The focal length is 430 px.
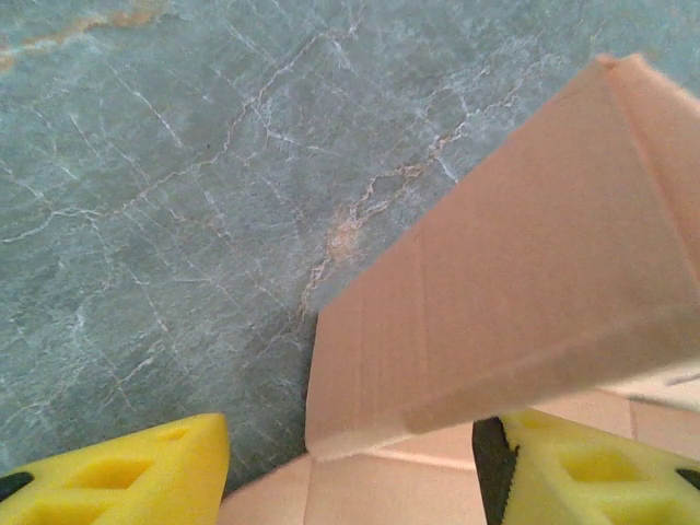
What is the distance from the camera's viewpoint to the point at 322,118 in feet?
0.524

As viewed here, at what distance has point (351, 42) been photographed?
177 millimetres

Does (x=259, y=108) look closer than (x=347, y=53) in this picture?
Yes

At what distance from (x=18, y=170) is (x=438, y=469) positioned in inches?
5.83

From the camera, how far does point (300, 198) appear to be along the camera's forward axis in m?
0.147

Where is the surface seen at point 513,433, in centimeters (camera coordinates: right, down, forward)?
(2.8, 2.8, 7.1)

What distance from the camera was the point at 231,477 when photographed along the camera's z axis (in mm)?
115

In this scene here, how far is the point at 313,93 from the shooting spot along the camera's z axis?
161 millimetres

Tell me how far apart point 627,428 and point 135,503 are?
189 millimetres

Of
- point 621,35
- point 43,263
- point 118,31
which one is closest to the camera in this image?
point 43,263

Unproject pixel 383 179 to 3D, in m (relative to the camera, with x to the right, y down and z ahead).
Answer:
(0.015, -0.032, 0.164)

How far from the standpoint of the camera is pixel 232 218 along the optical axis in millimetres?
135

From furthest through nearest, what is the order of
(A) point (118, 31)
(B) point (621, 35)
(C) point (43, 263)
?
(B) point (621, 35)
(A) point (118, 31)
(C) point (43, 263)

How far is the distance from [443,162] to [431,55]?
0.181 feet

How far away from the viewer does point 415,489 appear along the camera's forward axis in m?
0.129

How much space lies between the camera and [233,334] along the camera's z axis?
12.5 cm

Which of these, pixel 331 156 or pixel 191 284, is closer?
pixel 191 284

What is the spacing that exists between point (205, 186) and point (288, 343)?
0.055 metres

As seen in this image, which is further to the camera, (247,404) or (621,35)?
(621,35)

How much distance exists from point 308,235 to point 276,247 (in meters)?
0.013

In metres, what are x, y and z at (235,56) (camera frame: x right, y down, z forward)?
(-0.039, -0.073, 0.151)

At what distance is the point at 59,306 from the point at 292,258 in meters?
0.065

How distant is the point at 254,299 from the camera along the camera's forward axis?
0.428 ft
